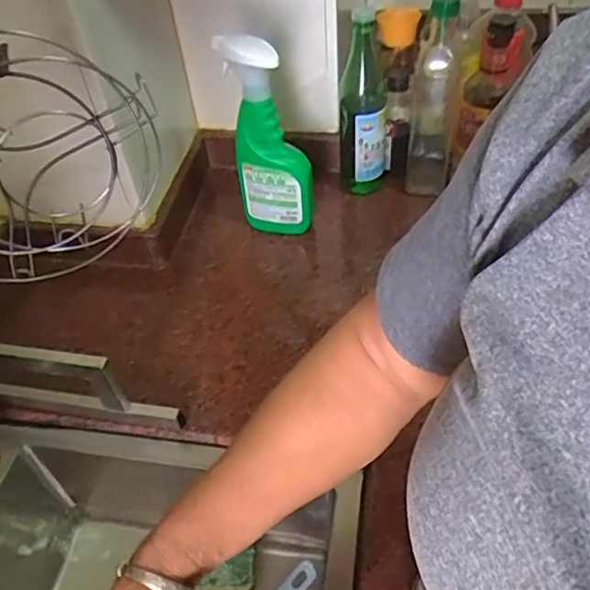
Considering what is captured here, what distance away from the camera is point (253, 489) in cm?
36.8

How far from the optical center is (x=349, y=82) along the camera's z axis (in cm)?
79.0

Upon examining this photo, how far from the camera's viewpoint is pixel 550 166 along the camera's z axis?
0.22 metres

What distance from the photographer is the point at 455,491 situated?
0.762 feet

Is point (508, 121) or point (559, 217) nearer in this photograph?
point (559, 217)

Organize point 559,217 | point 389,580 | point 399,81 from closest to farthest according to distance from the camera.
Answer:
point 559,217 → point 389,580 → point 399,81

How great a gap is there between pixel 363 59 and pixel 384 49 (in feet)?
0.37

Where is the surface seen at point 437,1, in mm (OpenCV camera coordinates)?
(166, -341, 676)

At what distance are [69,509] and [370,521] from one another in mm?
412

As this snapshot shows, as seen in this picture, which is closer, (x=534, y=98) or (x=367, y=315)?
(x=534, y=98)

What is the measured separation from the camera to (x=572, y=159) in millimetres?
221

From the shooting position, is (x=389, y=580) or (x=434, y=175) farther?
(x=434, y=175)

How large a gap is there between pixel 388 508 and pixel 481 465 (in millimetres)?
353

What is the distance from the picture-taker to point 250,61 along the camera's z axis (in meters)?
0.65

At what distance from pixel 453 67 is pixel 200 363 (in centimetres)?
47.8

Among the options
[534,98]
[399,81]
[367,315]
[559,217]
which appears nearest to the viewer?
[559,217]

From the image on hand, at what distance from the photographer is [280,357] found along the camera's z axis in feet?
2.23

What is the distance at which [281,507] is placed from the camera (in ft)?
1.27

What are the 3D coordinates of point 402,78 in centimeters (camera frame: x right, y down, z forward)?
(14.7, -29.7, 79.4)

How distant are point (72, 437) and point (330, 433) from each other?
37.6 cm

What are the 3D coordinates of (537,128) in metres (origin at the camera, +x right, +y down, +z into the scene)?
(0.095, -0.065, 0.226)

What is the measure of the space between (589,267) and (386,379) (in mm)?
214

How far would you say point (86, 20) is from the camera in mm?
673
